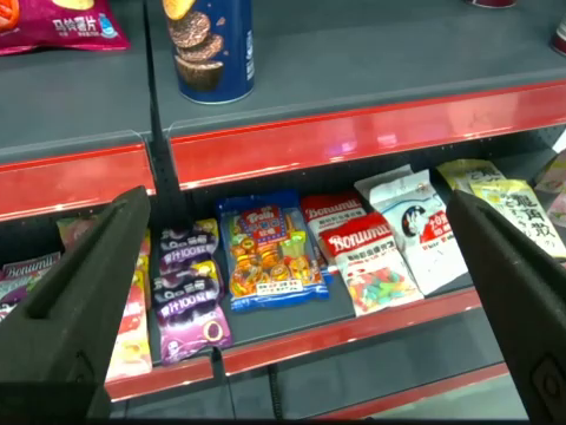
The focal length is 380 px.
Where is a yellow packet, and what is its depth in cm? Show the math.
Pixel: (462, 171)
Opposite edges: (443, 176), (504, 176)
Size in the image = 504 - 443 = 61 px
Actual size ≈ 12.9 cm
Distance from the camera = focal length * actual size / size in the image = 380 * 12.9 / 61 = 80.4 cm
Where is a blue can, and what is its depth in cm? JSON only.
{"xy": [208, 23], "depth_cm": 25.7}
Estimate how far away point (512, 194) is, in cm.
78.9
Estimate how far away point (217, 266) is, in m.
0.672
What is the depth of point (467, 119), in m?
0.321
